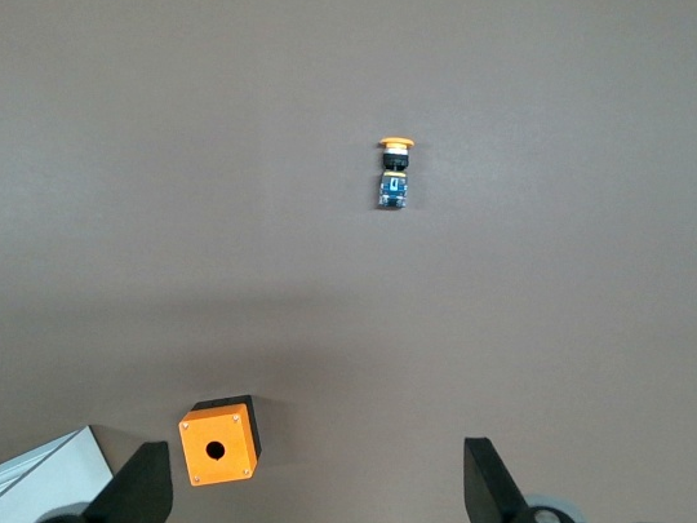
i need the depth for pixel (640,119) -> Pixel (640,119) lies at roughly 57.7 cm from the camera.
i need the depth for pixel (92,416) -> Pixel (92,416) lies at roughly 61.6 cm from the camera.
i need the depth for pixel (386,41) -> Pixel (386,41) lies at roughly 57.4 cm from the camera.
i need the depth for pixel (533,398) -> Pixel (533,398) lies at roughly 60.8 cm from the camera.
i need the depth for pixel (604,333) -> Pixel (604,333) lies at roughly 59.9 cm from the camera.
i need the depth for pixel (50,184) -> Pixel (50,184) lies at roughly 59.4 cm from the camera.
